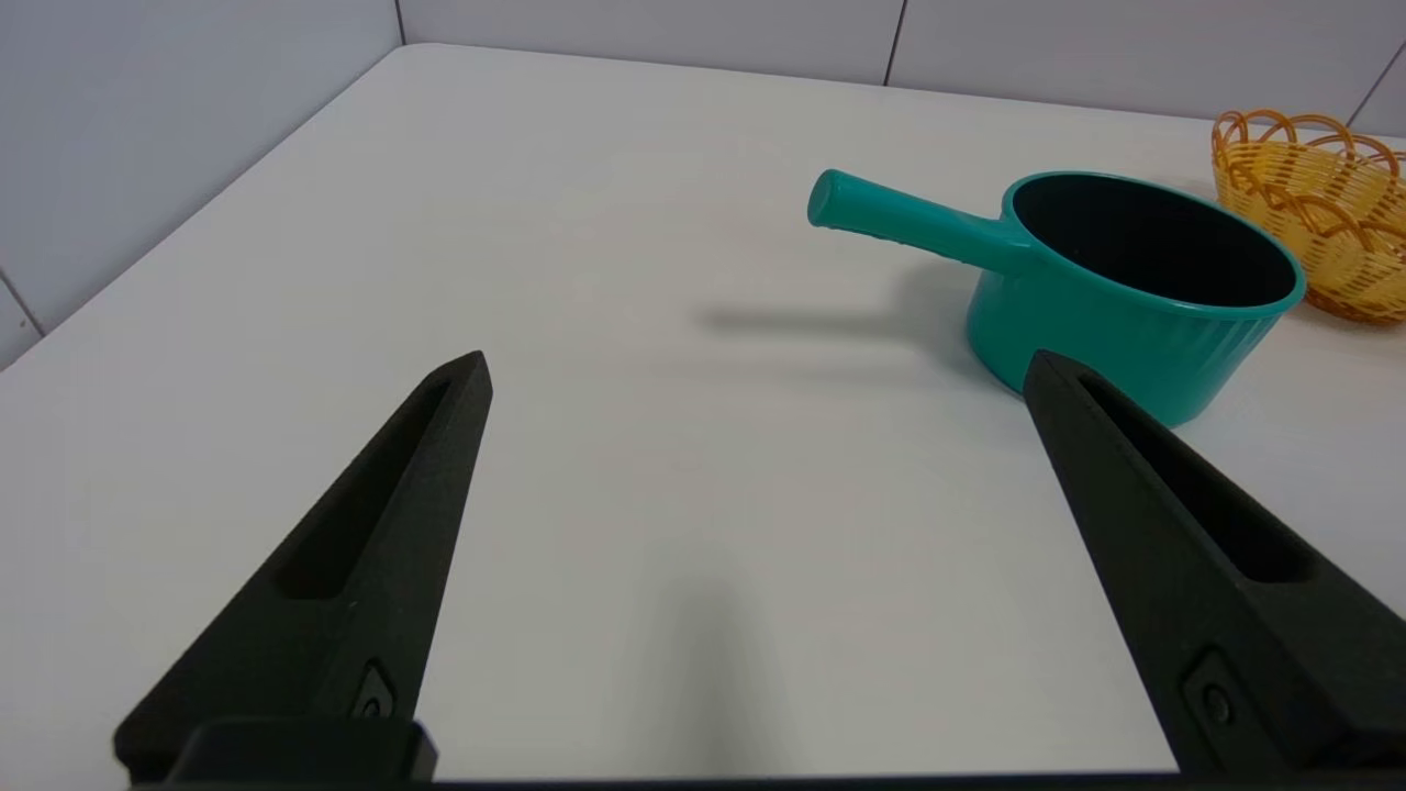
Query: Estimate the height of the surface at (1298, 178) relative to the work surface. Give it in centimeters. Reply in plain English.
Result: Measured up from the work surface, the surface at (1298, 178) is at 2.7 centimeters.
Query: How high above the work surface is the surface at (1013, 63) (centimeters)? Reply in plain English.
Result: Measured up from the work surface, the surface at (1013, 63) is at 2.7 centimeters.
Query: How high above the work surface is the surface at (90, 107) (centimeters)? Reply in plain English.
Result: Relative to the work surface, the height of the surface at (90, 107) is 5.9 centimeters.
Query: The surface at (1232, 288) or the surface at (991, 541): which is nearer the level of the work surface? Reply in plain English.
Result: Of the surface at (1232, 288) and the surface at (991, 541), the surface at (991, 541) is lower.
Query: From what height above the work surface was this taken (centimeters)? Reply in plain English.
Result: The camera is 18.1 centimeters above the work surface.
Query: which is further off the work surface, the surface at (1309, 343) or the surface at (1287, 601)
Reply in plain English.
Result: The one that's higher is the surface at (1287, 601).
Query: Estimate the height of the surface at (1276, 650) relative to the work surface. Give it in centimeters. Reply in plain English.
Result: The surface at (1276, 650) is 12.2 centimeters above the work surface.
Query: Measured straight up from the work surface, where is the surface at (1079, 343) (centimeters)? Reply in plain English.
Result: The surface at (1079, 343) is 3.7 centimeters above the work surface.
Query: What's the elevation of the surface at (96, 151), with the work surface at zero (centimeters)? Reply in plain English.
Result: Relative to the work surface, the height of the surface at (96, 151) is 4.4 centimeters.
